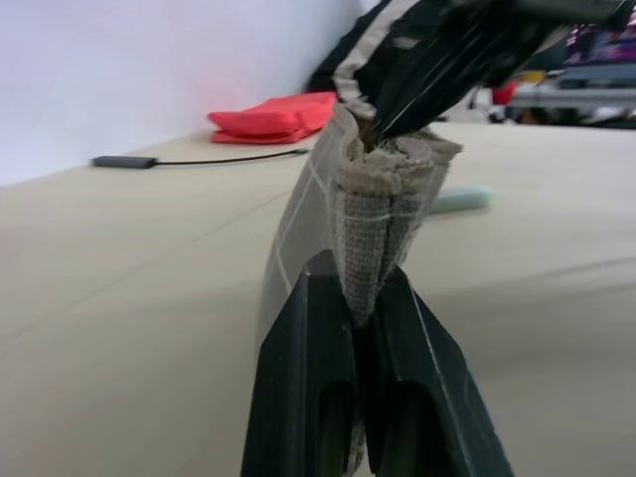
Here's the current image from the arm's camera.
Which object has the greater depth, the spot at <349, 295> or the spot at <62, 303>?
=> The spot at <62, 303>
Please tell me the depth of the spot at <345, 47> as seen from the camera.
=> 900 millimetres
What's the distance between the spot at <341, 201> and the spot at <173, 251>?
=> 282 millimetres
